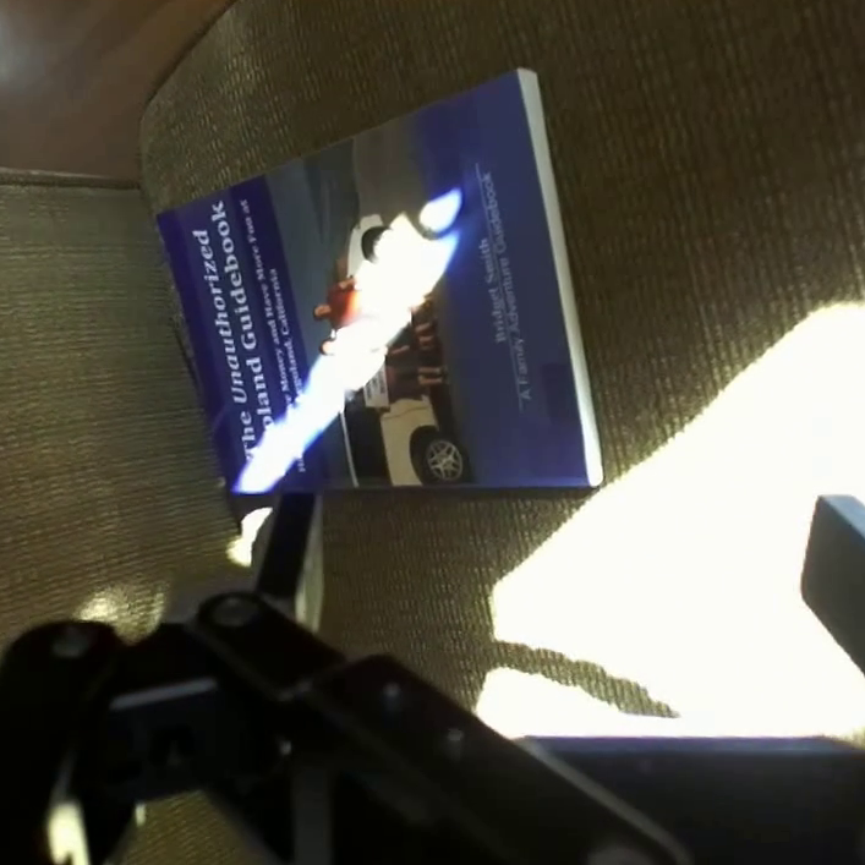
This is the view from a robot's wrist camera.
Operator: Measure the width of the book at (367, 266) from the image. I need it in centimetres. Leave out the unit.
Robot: 15.1
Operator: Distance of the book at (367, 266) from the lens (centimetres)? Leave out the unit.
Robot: 39.1
